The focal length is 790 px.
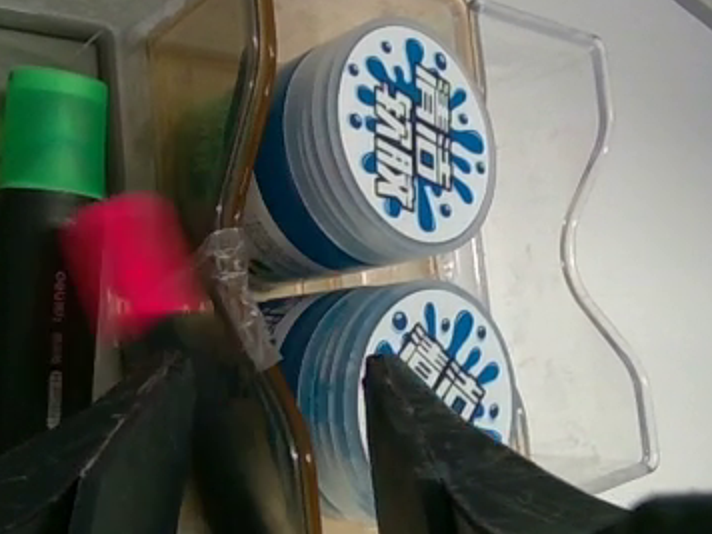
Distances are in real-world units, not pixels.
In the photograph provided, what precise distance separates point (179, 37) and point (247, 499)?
0.12 meters

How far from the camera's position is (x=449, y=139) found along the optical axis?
8.45 inches

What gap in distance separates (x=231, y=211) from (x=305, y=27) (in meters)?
0.05

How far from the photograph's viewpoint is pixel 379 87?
7.83 inches

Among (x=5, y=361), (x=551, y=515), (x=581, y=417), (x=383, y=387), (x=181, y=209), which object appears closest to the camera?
(x=551, y=515)

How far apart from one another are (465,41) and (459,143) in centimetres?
3.9

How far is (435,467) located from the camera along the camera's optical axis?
89 mm

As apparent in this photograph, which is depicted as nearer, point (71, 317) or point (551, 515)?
point (551, 515)

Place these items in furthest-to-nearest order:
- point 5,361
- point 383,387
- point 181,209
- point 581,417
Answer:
point 581,417 > point 181,209 > point 5,361 > point 383,387

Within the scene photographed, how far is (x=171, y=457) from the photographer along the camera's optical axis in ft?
0.42

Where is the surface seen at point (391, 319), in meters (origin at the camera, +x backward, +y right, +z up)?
(-0.190, 0.008, -0.013)

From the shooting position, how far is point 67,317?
0.616ft

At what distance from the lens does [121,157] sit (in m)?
0.22

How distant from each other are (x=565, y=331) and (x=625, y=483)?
0.255 feet

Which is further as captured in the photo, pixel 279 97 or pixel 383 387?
pixel 279 97

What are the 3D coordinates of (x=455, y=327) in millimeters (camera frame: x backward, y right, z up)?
(-206, 25, -16)

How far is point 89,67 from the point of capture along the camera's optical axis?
22.2 centimetres

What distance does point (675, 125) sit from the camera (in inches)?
19.01

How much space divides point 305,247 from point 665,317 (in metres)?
0.30

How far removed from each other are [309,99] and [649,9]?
1.189 feet

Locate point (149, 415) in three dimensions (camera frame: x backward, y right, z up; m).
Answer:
(-0.110, -0.030, -0.021)

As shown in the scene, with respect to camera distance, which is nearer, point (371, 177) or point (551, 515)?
point (551, 515)

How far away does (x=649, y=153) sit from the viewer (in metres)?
0.46
